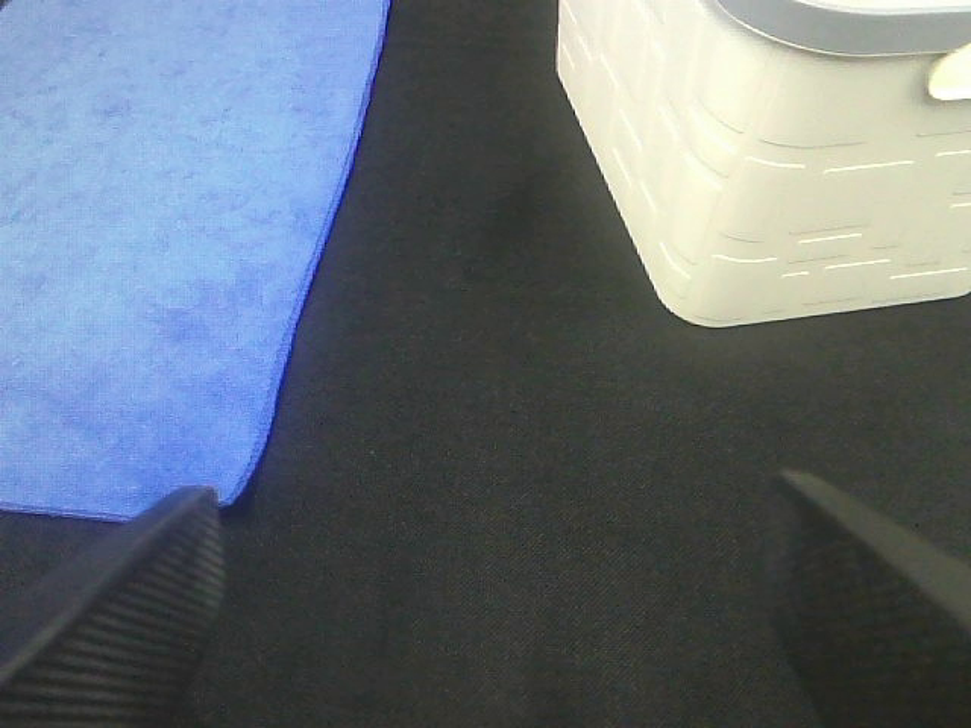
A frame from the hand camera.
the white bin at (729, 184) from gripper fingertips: 29 cm
